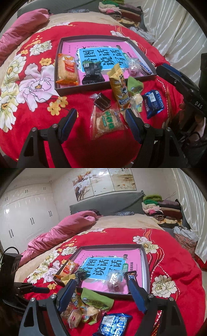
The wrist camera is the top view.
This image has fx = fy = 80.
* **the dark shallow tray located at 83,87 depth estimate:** 6 inches
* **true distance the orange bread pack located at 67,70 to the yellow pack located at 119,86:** 4 inches
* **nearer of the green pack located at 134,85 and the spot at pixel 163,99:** the green pack located at 134,85
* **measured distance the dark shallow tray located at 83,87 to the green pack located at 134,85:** 4 inches
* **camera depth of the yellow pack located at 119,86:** 5 inches
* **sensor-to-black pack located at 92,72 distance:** 7 inches
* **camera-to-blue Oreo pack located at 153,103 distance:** 7 inches
